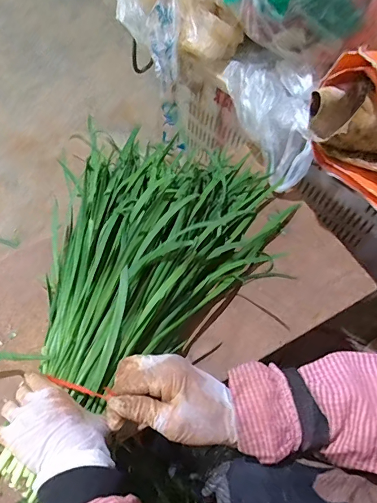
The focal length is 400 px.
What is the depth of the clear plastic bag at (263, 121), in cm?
60.5
